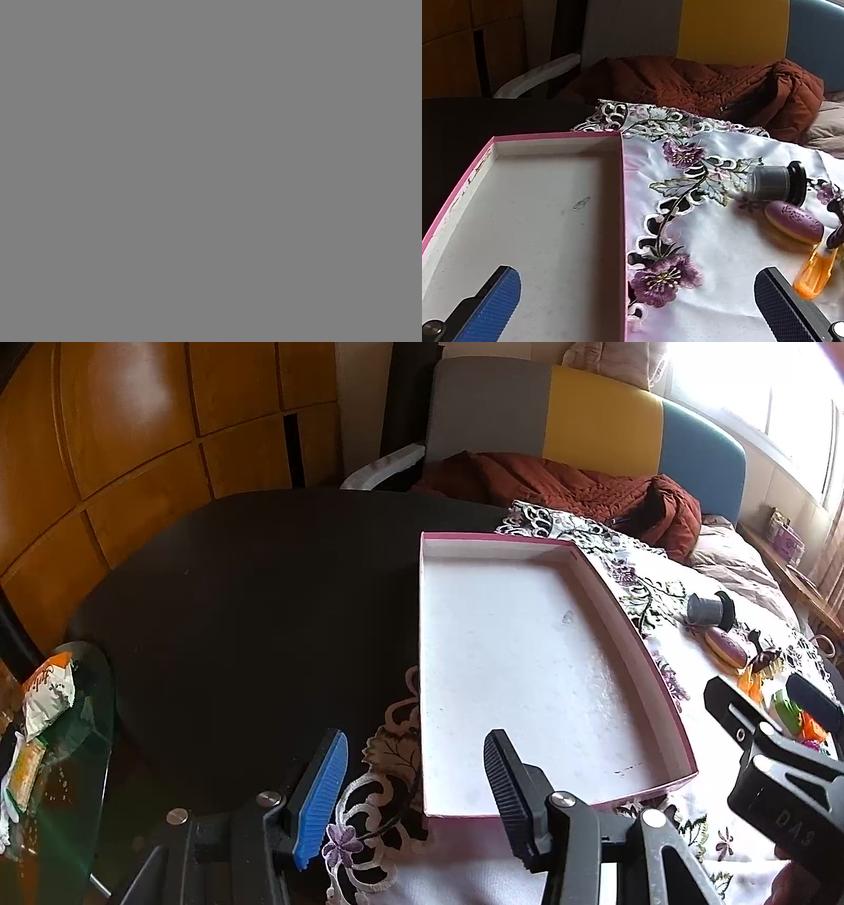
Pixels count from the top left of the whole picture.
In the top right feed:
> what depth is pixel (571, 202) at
About 29 cm from the camera.
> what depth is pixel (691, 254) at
About 24 cm from the camera.
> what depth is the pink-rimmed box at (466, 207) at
About 28 cm from the camera.
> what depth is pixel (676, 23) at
About 85 cm from the camera.
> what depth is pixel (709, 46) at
About 84 cm from the camera.
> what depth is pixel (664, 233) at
About 26 cm from the camera.
